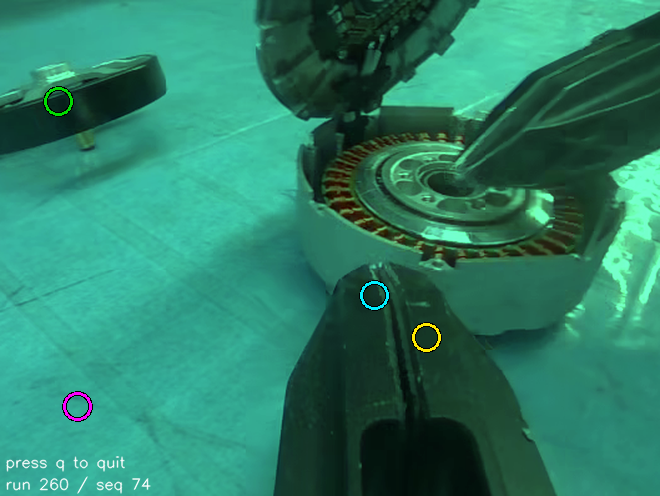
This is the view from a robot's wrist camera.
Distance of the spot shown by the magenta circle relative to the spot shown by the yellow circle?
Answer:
about 0.089m
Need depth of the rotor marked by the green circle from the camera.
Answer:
about 0.171m
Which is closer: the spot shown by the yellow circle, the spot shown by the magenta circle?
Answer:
the spot shown by the yellow circle
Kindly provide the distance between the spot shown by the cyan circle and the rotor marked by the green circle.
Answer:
about 0.149m
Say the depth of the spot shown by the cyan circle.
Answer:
about 0.081m
